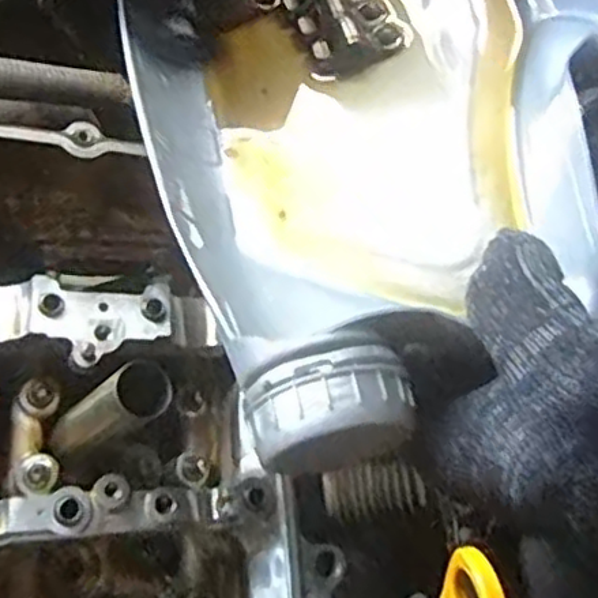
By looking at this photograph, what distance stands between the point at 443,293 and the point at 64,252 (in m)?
0.27

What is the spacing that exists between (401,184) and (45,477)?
220 millimetres

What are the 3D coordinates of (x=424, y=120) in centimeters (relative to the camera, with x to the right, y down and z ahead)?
(5.9, -8.4, 37.0)

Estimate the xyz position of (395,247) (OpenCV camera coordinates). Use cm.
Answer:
(4.1, -2.3, 34.4)

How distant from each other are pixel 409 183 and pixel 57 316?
18.3cm

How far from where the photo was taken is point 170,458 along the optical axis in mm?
462

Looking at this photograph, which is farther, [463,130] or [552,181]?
[463,130]

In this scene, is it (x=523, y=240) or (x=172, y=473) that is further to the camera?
(x=172, y=473)

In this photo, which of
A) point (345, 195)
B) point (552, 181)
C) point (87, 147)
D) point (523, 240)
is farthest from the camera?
point (87, 147)

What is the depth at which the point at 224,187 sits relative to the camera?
35.5 cm

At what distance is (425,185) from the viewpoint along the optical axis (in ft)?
1.17

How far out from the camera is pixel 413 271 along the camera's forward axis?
33.6 centimetres

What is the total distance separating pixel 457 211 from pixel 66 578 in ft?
0.88

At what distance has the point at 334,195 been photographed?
35.9cm

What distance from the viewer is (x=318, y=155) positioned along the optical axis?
14.41 inches

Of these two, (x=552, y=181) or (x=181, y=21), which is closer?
(x=552, y=181)

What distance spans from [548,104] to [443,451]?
6.04 inches

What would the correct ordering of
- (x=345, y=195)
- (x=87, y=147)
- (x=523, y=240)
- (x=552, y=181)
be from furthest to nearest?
(x=87, y=147), (x=345, y=195), (x=552, y=181), (x=523, y=240)

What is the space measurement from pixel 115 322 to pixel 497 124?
0.21 m

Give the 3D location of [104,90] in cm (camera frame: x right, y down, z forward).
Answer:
(-11.8, -12.7, 48.9)

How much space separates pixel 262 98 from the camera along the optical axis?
0.38 meters

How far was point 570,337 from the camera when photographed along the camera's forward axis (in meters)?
0.23

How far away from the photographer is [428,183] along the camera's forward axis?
35.8 cm
